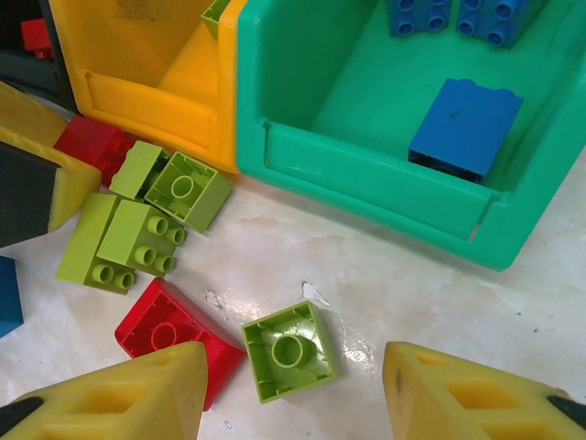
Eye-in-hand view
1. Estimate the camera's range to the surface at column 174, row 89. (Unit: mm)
Depth: 241 mm.
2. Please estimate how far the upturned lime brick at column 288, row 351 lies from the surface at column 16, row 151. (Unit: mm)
Best guess: 143 mm.
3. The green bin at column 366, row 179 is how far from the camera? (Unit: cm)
That's 14.1 cm.
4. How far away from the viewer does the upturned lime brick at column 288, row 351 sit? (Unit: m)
It's 0.151 m away.
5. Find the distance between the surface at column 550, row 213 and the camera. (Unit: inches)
Maybe 6.2 in.
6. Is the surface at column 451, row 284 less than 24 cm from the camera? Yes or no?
yes
